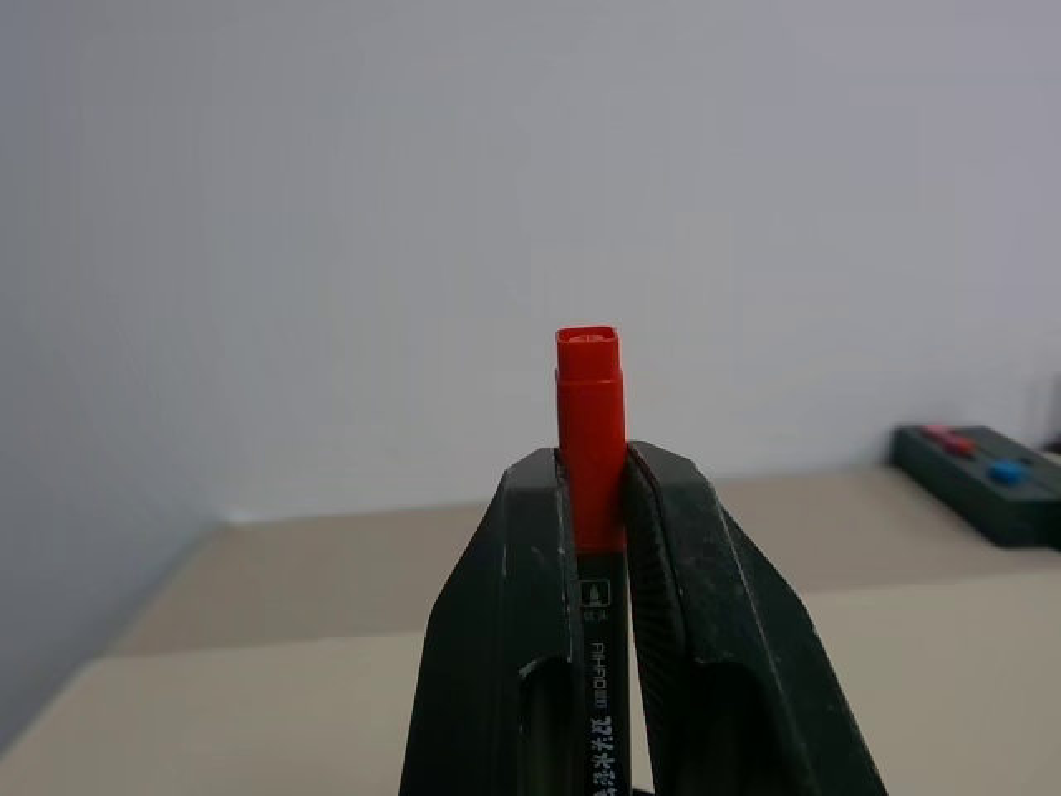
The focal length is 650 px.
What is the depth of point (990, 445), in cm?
55.7
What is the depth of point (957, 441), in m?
0.57
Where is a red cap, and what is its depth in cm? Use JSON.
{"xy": [591, 395], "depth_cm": 9.3}
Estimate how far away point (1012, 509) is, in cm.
47.3
